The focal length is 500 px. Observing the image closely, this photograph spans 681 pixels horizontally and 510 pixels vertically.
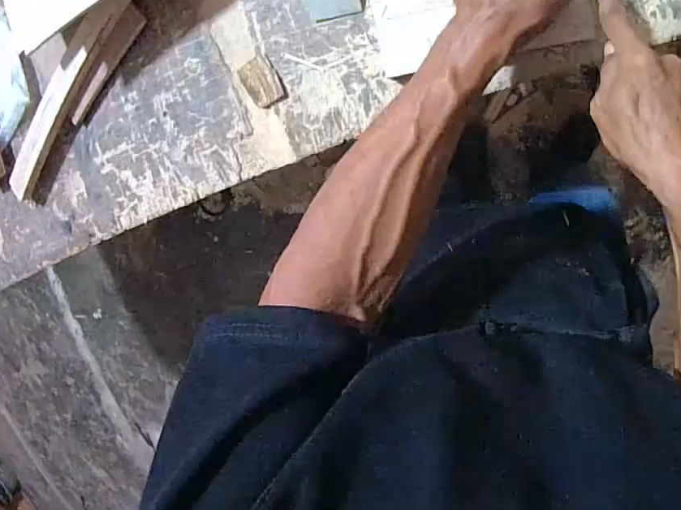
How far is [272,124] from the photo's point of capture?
43.4 cm

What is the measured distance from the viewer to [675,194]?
249 mm

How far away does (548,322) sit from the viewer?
36.0 cm

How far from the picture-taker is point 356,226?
0.281 meters

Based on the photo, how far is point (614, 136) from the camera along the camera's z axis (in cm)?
27.4

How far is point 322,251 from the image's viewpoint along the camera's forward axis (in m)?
0.283

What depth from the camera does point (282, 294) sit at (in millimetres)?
294

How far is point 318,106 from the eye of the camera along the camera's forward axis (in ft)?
1.377

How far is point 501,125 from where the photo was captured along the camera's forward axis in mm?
1173

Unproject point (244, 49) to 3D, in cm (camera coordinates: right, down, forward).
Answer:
(-9.5, -17.9, 41.8)
